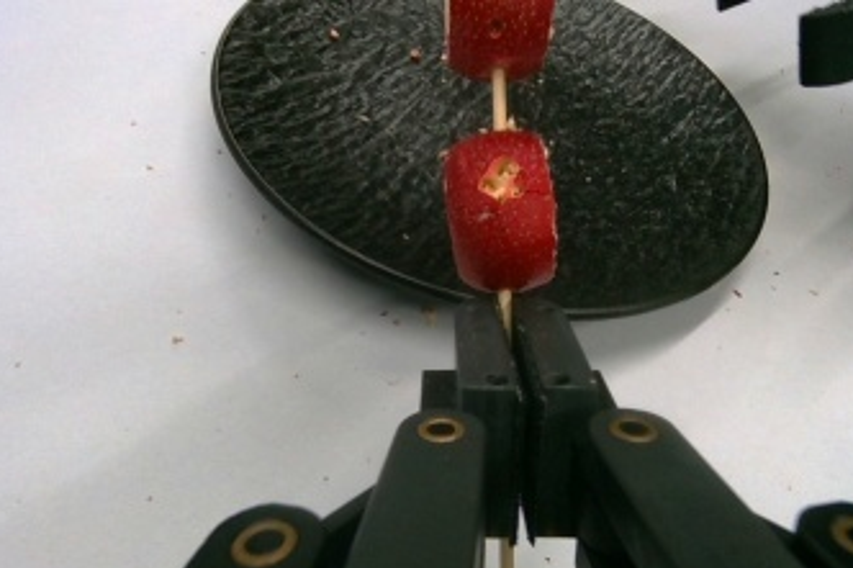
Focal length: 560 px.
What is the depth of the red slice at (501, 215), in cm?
9.3
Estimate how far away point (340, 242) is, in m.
0.15
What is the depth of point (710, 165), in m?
0.22
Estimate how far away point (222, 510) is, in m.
0.13
